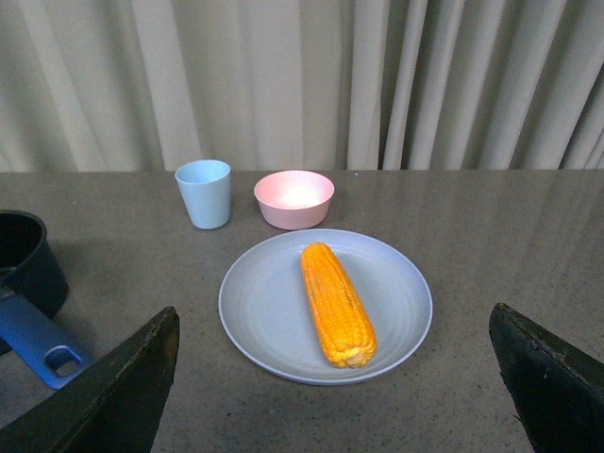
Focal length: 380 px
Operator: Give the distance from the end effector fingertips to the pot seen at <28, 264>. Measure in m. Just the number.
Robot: 0.37
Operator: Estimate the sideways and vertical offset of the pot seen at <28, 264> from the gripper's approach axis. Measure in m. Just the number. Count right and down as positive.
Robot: (-0.27, 0.14)
